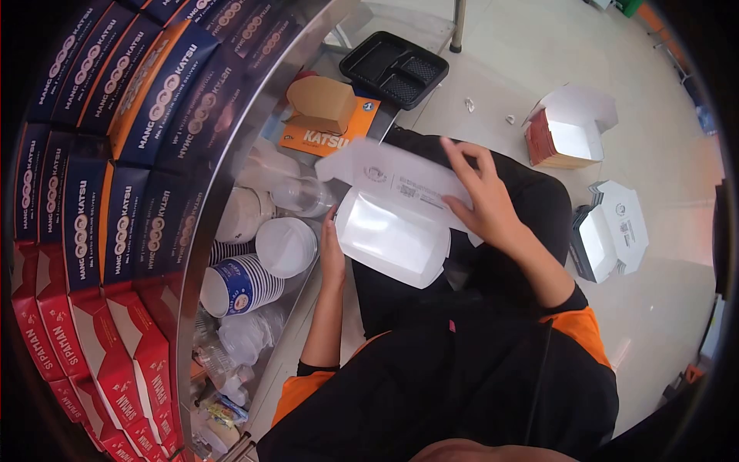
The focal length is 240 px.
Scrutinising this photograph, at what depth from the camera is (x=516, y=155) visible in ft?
1.799

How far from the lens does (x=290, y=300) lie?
26.23 inches

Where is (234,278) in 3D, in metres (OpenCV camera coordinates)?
(-0.266, 0.078, 0.410)

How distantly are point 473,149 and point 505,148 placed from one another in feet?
1.452

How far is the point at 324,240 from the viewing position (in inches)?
16.26

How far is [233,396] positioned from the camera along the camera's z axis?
2.036 ft

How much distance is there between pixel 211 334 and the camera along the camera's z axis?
0.595 m

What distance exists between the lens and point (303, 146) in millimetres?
529

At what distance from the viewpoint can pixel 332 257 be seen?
15.65 inches

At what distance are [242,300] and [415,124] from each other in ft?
2.026

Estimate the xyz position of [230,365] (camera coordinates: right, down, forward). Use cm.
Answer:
(-40.1, 36.3, 52.8)

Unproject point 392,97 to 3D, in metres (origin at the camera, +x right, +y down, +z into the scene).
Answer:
(0.052, -0.314, 0.457)

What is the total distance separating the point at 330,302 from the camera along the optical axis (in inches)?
15.46

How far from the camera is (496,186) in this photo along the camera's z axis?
242mm

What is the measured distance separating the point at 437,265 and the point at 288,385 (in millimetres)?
359
